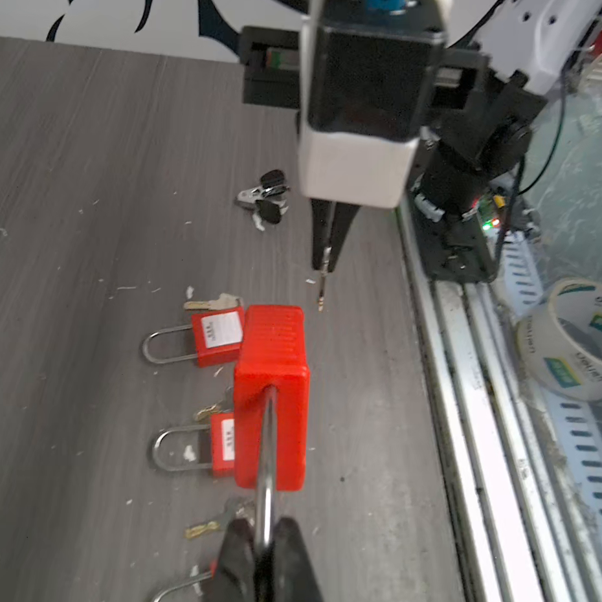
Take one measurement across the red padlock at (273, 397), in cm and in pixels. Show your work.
Physical span: about 2.0 cm
Opposite edges: (233, 395), (308, 399)
Apparent span = sqrt((308 - 233)^2 + (399 - 395)^2) = 75 px
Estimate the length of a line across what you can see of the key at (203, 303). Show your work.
Physical span: about 5.2 cm
Opposite edges: (183, 306), (241, 299)
Apparent span = sqrt((241 - 183)^2 + (306 - 299)^2) = 58 px
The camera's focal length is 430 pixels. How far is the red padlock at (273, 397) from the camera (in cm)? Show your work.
Depth = focal length * physical span / apparent span = 430 * 2.0 / 75 = 11.5 cm
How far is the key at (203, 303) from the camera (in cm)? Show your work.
Depth = focal length * physical span / apparent span = 430 * 5.2 / 58 = 38.6 cm
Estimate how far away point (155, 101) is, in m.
0.554
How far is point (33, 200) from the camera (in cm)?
44.4
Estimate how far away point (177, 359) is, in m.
0.355
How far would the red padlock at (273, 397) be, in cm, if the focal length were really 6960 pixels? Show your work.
Depth = focal length * physical span / apparent span = 6960 * 2.0 / 75 = 185.6 cm
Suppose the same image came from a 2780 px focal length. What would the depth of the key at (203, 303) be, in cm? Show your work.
Depth = focal length * physical span / apparent span = 2780 * 5.2 / 58 = 249.2 cm
